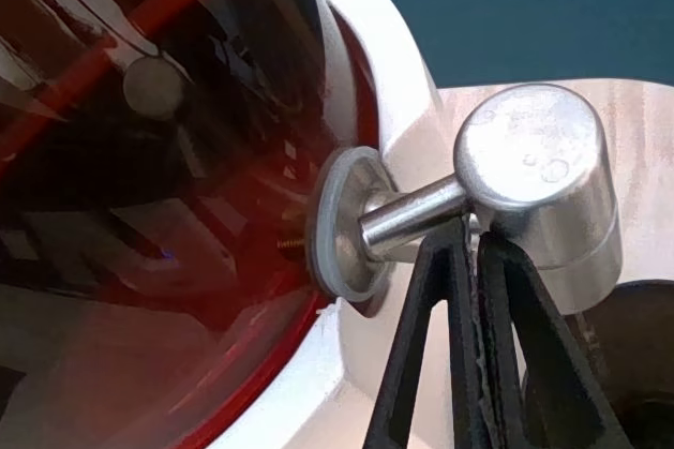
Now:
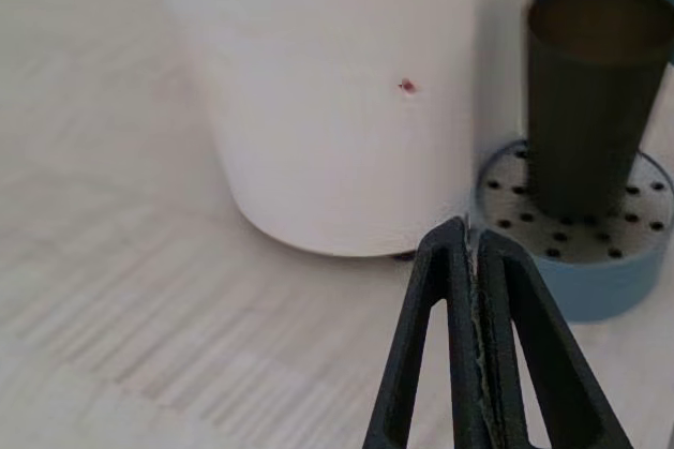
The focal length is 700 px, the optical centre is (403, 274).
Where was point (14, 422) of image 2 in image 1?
out of view
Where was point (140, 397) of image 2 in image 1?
out of view
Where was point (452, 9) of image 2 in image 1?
out of view
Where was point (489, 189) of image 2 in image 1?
out of view
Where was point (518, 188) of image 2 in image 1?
out of view
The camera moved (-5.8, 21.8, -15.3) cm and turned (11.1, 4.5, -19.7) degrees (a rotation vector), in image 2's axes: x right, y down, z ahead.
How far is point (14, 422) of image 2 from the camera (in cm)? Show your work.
Same point in image 1: out of view, so can't triangulate
Depth by eye ~ 39.1 cm
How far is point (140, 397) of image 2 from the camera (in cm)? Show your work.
Same point in image 1: out of view, so can't triangulate
Depth by eye ~ 39.8 cm
